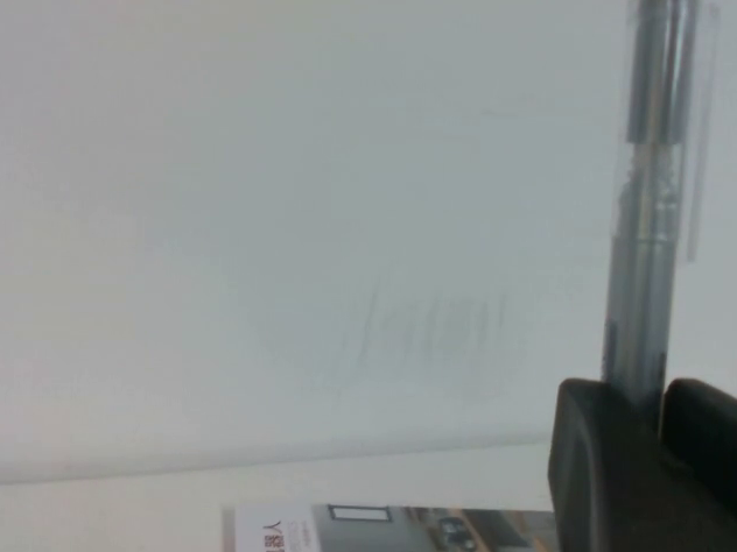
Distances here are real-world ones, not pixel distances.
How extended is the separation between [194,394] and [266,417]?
0.198ft

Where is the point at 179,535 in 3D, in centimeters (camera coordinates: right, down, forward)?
(-12.3, 16.9, 45.9)

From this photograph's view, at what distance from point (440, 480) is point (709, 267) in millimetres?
318

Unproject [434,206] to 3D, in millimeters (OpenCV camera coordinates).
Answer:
(49, -52, 524)

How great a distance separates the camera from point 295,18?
0.44 metres

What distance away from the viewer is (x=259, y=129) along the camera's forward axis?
1.502ft

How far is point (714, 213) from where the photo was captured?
63.2cm

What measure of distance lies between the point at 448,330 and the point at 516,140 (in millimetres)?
157

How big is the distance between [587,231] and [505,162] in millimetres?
104

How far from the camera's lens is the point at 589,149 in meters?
0.56

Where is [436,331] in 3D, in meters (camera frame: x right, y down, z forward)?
(0.055, 0.045, 0.567)

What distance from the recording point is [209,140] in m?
0.45

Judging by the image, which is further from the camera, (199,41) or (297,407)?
(297,407)

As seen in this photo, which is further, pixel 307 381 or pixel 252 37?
pixel 307 381

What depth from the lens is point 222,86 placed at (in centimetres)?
44.0

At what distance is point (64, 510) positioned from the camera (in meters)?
0.47

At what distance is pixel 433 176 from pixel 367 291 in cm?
9.8

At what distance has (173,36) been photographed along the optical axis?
42.1 centimetres

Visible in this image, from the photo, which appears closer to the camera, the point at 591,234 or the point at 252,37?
the point at 252,37

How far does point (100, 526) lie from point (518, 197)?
37.6cm

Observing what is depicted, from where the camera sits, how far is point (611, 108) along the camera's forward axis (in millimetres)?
551
